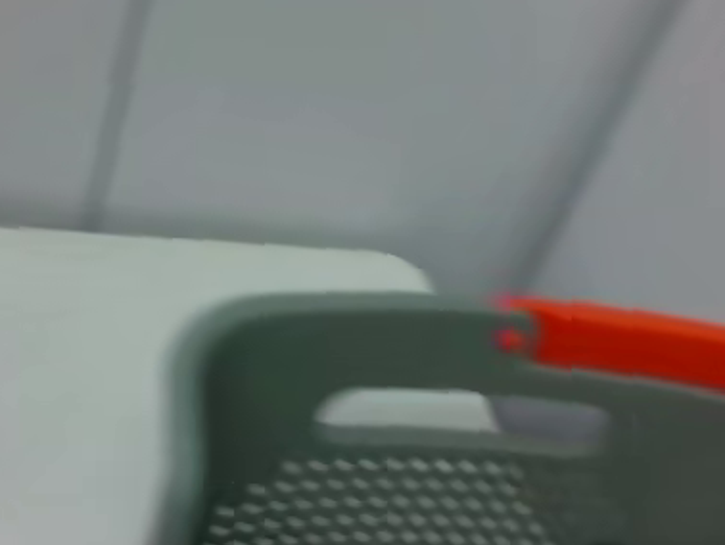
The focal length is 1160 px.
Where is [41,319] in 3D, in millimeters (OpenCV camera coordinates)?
(-170, 25, 605)

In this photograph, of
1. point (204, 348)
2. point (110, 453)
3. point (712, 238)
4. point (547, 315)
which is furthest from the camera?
point (712, 238)

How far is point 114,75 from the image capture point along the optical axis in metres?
0.617

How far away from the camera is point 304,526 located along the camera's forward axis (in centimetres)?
44.1

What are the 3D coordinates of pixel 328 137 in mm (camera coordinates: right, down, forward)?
(-20, -79, 677)

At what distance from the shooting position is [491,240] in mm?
766

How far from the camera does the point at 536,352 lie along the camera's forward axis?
41.1 cm

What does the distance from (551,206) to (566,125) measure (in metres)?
0.063

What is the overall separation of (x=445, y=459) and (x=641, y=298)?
0.974ft

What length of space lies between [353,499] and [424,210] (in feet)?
1.066

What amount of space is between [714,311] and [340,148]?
225 mm

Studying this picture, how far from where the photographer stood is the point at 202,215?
2.278 feet

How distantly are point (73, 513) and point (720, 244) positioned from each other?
14.28 inches

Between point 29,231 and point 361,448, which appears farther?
point 29,231

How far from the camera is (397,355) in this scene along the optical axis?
39.6 centimetres

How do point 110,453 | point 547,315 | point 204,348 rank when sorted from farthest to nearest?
point 110,453, point 547,315, point 204,348

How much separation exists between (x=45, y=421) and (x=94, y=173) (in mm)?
167

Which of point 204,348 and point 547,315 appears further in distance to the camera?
point 547,315

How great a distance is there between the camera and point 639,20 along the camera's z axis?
66.7cm

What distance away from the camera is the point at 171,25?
0.605 meters

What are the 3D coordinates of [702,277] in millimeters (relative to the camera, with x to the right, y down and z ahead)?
(184, 3, 652)

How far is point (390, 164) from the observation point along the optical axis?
2.301 ft

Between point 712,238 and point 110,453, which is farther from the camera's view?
point 712,238
